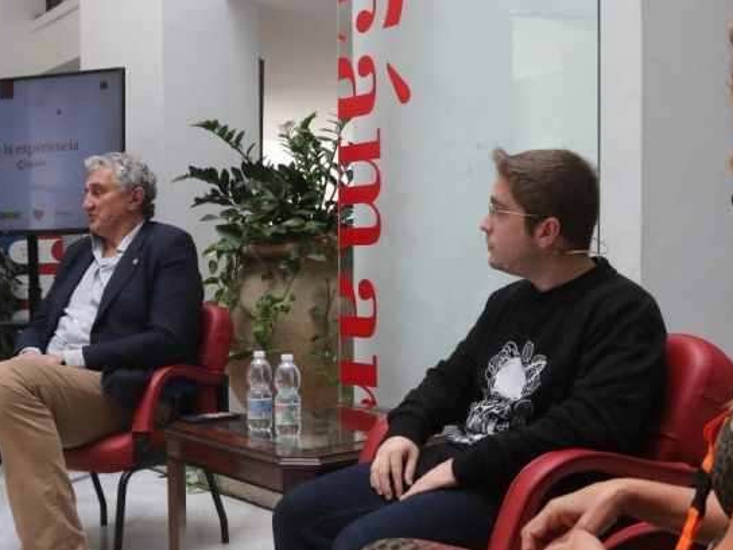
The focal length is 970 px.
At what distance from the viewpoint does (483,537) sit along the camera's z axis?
1799mm

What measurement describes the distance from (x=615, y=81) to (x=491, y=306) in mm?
781

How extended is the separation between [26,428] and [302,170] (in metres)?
1.86

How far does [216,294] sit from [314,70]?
355cm

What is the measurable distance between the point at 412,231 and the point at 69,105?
6.94ft

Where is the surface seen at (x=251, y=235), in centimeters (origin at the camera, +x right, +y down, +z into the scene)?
(-48, -17, 407)

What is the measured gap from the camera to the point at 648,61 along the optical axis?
2.47 meters

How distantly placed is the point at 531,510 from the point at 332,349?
236cm

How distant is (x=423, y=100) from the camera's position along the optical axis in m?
3.09

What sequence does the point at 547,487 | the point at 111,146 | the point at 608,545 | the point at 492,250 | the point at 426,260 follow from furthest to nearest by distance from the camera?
the point at 111,146
the point at 426,260
the point at 492,250
the point at 547,487
the point at 608,545

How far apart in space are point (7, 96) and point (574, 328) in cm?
360

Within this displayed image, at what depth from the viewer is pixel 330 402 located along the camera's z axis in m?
3.91

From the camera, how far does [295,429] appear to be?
8.11 ft

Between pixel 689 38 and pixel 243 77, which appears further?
pixel 243 77

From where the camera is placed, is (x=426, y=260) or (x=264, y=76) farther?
(x=264, y=76)

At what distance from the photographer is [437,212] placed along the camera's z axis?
3059mm

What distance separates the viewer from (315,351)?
157 inches

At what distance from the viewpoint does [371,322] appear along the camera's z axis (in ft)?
10.8

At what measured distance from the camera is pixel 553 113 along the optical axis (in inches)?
104

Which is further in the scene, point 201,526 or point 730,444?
point 201,526

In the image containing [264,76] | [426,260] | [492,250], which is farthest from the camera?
[264,76]

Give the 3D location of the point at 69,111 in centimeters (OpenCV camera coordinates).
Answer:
(-136, -75, 449)

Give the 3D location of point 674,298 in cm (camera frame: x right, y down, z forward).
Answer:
(81, 6, 254)
